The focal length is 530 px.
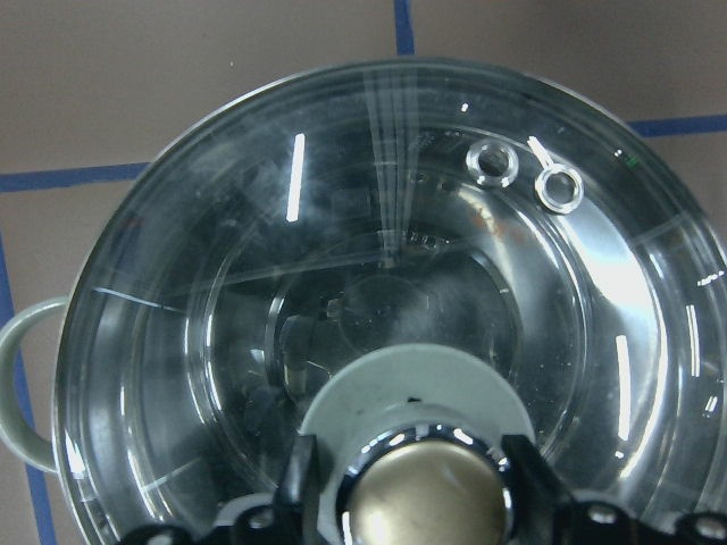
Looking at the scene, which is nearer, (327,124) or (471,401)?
(471,401)

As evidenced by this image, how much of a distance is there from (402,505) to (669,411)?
133 mm

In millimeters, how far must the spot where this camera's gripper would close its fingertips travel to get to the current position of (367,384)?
31

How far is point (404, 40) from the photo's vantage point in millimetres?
297

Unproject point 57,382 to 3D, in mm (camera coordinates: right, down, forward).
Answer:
(-106, 38, 178)

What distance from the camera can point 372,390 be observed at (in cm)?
15.0

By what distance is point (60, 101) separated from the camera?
292 mm

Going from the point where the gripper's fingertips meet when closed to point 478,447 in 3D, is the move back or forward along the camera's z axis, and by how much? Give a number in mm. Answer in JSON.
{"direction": "back", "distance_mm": 29}

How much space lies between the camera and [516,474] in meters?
0.136

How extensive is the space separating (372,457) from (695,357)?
0.139m

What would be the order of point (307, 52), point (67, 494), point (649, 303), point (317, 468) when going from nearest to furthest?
point (317, 468) < point (67, 494) < point (649, 303) < point (307, 52)

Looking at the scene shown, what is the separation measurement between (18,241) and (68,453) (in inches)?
6.94

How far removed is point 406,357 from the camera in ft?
0.496

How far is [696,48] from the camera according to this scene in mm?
306

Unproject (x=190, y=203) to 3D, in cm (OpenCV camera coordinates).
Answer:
(-6.3, -2.4, 18.6)

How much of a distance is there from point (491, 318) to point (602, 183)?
9.9cm

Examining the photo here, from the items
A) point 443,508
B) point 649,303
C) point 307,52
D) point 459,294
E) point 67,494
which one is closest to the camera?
point 443,508

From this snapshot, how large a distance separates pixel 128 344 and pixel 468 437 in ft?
0.421

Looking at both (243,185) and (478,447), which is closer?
(478,447)

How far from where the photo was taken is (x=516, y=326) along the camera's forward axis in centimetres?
26.3

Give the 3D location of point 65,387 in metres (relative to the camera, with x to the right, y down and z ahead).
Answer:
(-0.103, 0.040, 0.178)

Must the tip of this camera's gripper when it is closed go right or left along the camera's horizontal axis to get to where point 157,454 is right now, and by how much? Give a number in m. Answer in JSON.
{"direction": "left", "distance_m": 0.093}

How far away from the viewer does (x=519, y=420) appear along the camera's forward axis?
152 millimetres

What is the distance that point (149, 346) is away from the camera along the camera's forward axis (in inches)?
7.87

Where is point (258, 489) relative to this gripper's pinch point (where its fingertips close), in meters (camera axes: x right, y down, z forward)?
(-0.063, 0.043, 0.084)

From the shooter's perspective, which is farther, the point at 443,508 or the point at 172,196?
the point at 172,196

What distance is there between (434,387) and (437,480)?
0.095 ft
